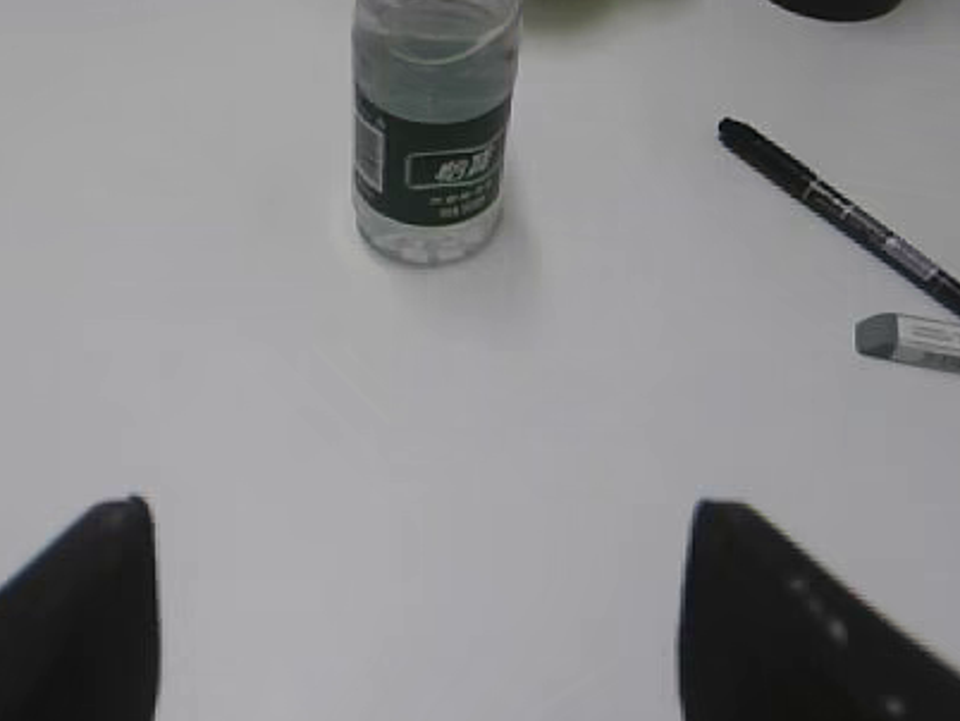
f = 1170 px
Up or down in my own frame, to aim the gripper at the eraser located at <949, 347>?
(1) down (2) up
(1) down

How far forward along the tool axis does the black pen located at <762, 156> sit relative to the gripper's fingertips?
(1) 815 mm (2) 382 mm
(2) 382 mm

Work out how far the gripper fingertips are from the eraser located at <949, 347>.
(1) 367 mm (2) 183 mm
(1) 367 mm

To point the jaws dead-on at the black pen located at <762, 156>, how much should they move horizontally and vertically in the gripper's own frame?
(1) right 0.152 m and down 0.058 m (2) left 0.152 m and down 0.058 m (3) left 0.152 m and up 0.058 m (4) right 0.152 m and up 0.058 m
(1) right 0.152 m and down 0.058 m

